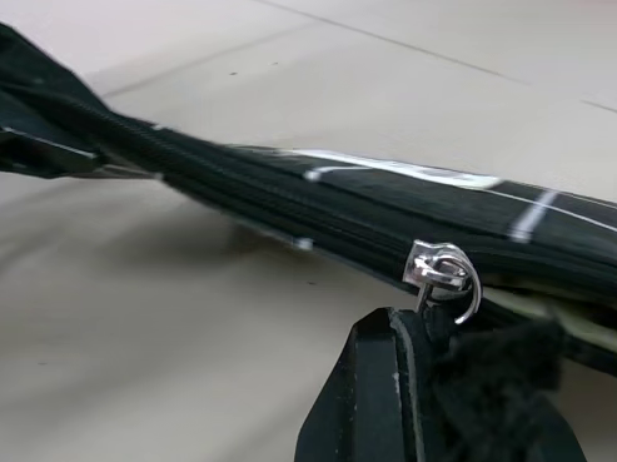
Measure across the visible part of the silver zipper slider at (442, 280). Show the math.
Real size ≈ 1.4 cm
Opposite edges: (405, 267), (481, 294)
Apparent size = √((481 − 405)² + (294 − 267)²) = 81 px
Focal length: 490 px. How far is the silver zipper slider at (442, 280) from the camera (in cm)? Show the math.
Distance = focal length × real size / apparent size = 490 × 1.4 / 81 = 8.5 cm
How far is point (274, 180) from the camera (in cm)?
10.8
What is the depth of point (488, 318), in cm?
8.7
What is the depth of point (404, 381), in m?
0.070
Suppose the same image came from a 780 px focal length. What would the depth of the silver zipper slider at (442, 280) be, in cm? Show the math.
Distance = focal length × real size / apparent size = 780 × 1.4 / 81 = 13.5 cm
